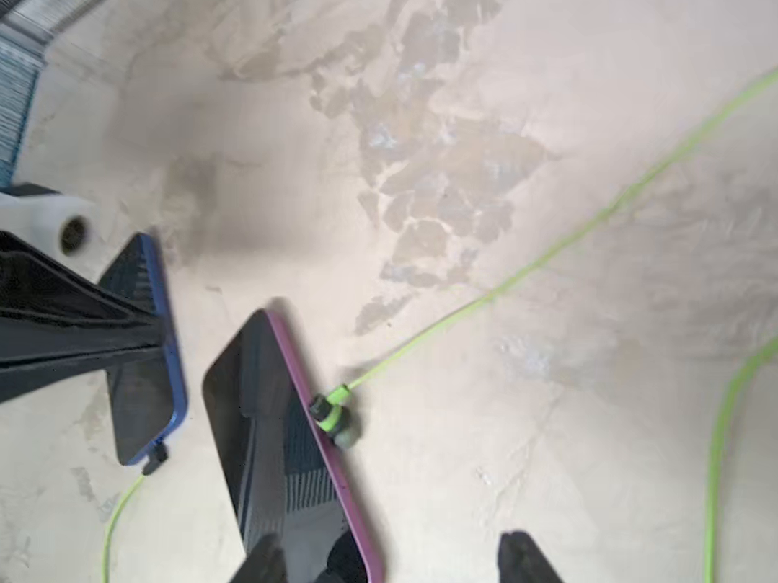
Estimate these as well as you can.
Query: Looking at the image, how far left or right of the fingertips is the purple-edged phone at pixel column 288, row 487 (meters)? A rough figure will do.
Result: left 0.05
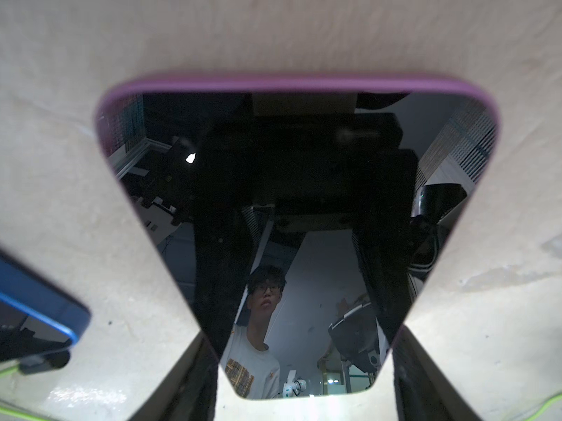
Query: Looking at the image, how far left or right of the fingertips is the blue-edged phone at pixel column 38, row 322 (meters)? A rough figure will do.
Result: left 0.08
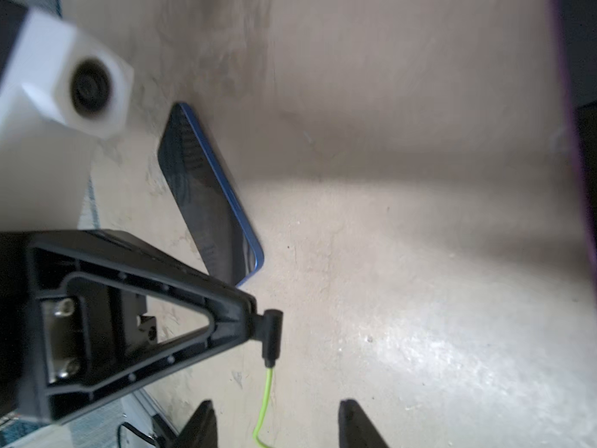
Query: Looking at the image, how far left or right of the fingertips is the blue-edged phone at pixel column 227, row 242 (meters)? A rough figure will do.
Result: left 0.04
